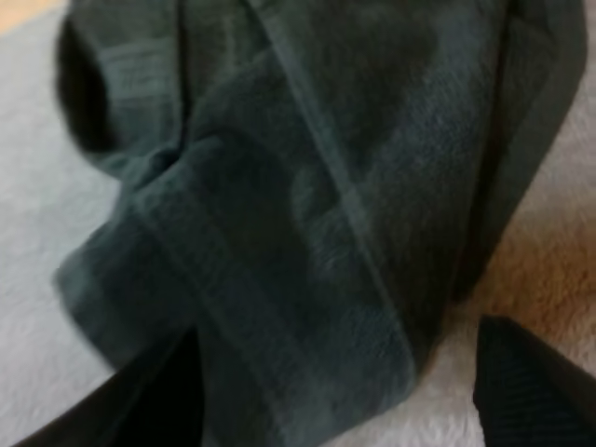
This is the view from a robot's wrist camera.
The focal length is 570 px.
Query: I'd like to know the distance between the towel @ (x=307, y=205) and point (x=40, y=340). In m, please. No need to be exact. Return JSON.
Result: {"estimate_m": 0.18}
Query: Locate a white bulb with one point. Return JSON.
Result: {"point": null}
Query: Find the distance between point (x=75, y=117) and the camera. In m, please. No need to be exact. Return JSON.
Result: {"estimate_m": 0.30}
